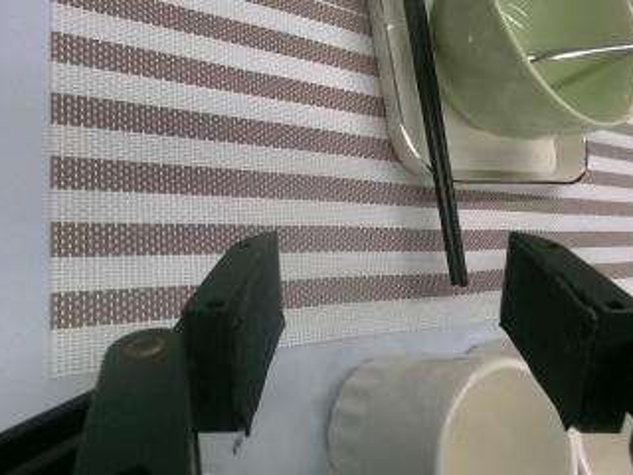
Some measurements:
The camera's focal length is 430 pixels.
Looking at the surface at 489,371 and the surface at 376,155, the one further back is the surface at 376,155.
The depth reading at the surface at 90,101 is 157 mm.
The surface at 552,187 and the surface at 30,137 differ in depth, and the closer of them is the surface at 30,137.
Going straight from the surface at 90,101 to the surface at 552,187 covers 259 mm.
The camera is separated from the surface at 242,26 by 189 mm.
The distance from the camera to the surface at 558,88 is 245 mm.
